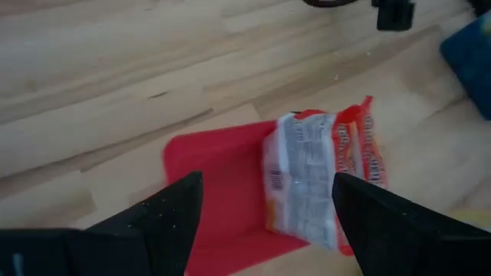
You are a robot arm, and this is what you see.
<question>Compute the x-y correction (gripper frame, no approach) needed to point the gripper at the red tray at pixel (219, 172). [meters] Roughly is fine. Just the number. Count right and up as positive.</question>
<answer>-0.04, -0.08</answer>
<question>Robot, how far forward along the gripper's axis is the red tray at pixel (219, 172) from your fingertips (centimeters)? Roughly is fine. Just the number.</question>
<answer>16</answer>
